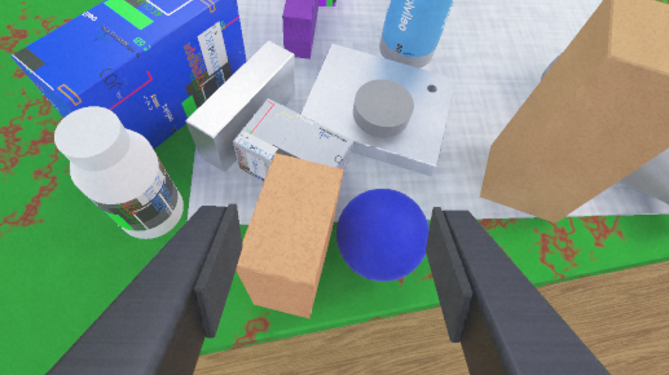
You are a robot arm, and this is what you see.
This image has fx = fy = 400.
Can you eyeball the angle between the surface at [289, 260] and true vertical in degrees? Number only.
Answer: 90
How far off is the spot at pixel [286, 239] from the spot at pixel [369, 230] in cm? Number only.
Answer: 5.9
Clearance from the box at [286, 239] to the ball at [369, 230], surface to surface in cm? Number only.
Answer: 0.3
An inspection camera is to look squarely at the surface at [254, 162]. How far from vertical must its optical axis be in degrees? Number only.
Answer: 90
